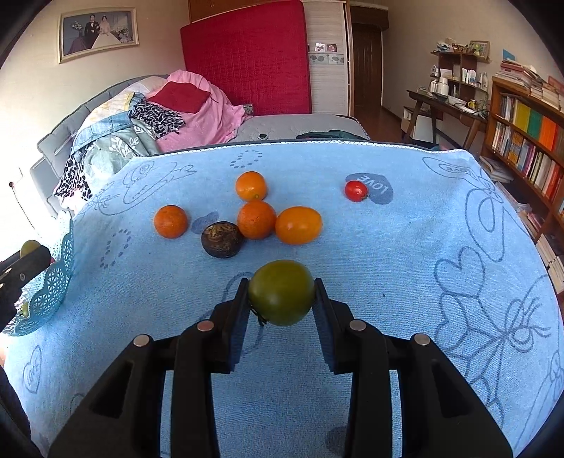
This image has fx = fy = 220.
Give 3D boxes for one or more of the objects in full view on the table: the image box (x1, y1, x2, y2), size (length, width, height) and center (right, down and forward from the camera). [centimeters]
1. orange fruit: [275, 206, 323, 245]; [4.0, 2.3, 3.1]; [1.5, 0.1, 20.0] cm
2. orange fruit: [237, 200, 276, 240]; [3.3, 2.5, 3.4]; [-2.3, -0.4, 20.5] cm
3. dark brown round fruit: [201, 221, 245, 258]; [3.9, 2.8, 2.2]; [-5.5, 1.2, 20.0] cm

